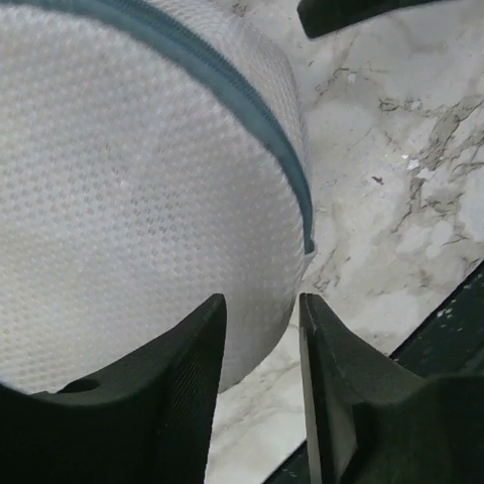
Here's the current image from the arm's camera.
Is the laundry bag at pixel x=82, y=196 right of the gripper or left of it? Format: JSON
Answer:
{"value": "left"}
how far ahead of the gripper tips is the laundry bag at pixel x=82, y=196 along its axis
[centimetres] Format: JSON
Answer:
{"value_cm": 2.7}
